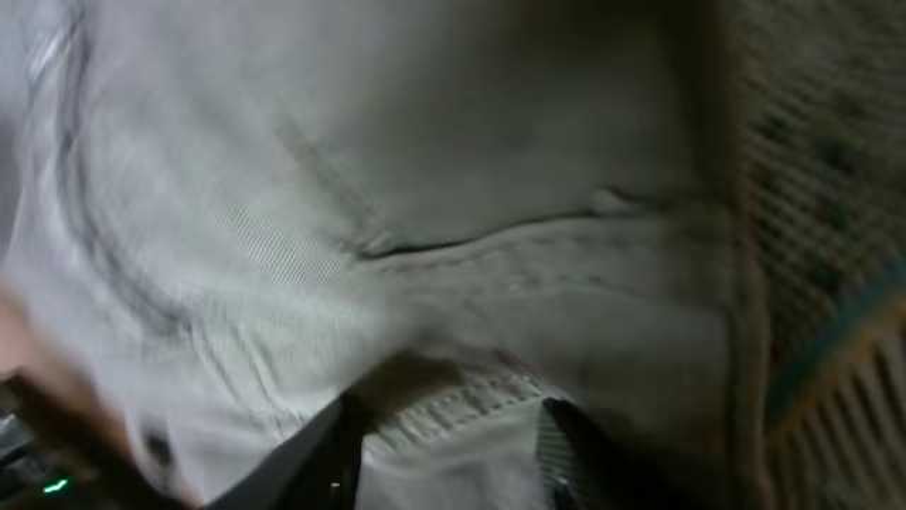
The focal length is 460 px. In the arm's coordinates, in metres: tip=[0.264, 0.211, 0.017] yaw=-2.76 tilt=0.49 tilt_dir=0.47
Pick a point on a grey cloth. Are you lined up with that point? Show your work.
Grey cloth: at (334, 174)
Where the gripper would land: (475, 383)
Error right in the picture ≈ -0.045 m
Error up in the picture ≈ 0.040 m
Picture right, in the arm's axes = (cos(yaw), sin(yaw)) = (cos(-2.76), sin(-2.76)) = (-0.928, -0.372)
Picture up, in the arm's axes = (-sin(yaw), cos(yaw)) = (0.372, -0.928)
Move = error right · picture right + error up · picture up = -0.045 · (-0.928, -0.372) + 0.040 · (0.372, -0.928) = (0.057, -0.020) m
Goal = tip + move = (0.264, 0.211) + (0.057, -0.020) = (0.321, 0.191) m
Distance to move = √(0.057² + (-0.020)²) = 0.060 m
Lined up (within 0.02 m)? 0.060 ≥ 0.02, so no
